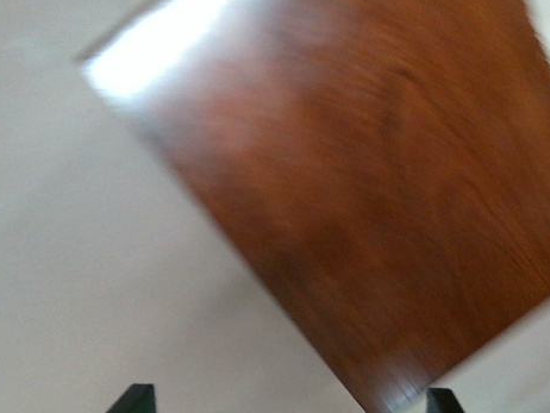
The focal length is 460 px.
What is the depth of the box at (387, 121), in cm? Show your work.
True size ≈ 25.0 cm
Endpoints: (229, 240), (527, 17)
Size in the image = √((527 - 229)² + (240 - 17)²) = 372 px
Distance from the camera = focal length · true size / size in the image = 460 · 25.0 / 372 = 30.9 cm
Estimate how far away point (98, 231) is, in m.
0.49
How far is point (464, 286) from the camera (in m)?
0.36
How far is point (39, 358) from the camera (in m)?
0.52
